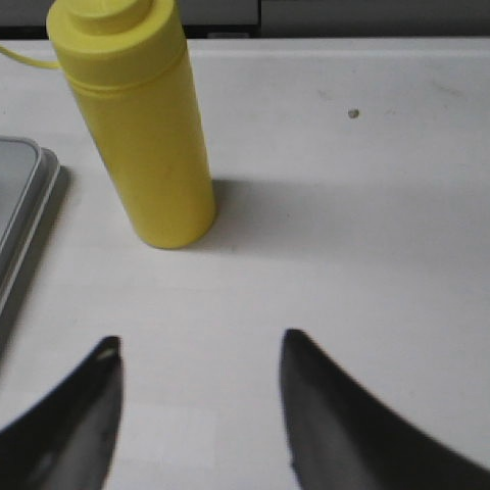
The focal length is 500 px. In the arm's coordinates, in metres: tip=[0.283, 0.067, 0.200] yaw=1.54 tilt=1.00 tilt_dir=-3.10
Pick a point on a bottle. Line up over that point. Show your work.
Bottle: at (120, 50)
Where the gripper would land: below the image
Gap right in the image: about -0.039 m
Gap up in the image: about 0.147 m
Image right, in the arm's axes = (cos(yaw), sin(yaw)) = (cos(1.54), sin(1.54)) = (0.031, 1.000)
Image up, in the arm's axes = (-sin(yaw), cos(yaw)) = (-1.000, 0.031)
Move = gap right * image right + gap up * image up = -0.039 * (0.031, 1.000) + 0.147 * (-1.000, 0.031) = (-0.148, -0.034) m
Goal = tip + move = (0.283, 0.067) + (-0.148, -0.034) = (0.135, 0.033) m
Length of the move = sqrt((-0.148)^2 + (-0.034)^2) = 0.152 m
Lined up to begin with (within 0.02 m)? 0.152 >= 0.02, so no
